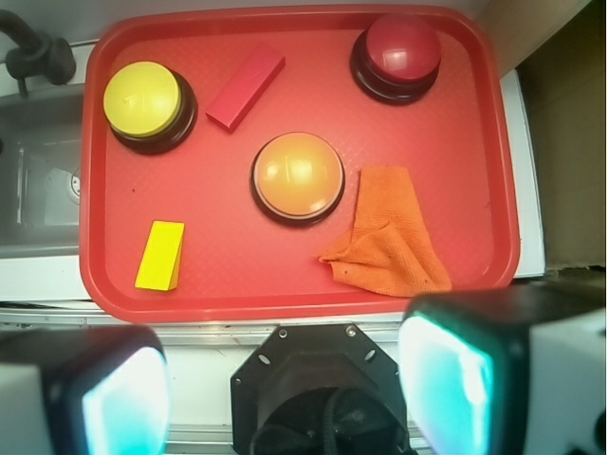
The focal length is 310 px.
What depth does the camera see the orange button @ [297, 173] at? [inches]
roughly 10.9in
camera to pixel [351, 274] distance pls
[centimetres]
roughly 28.8cm
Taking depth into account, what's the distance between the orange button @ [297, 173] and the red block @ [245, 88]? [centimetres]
roughly 9.8cm
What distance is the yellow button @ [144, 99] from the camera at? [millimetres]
roughly 271mm
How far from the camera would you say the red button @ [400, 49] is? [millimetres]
roughly 278mm
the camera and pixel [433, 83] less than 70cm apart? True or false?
true
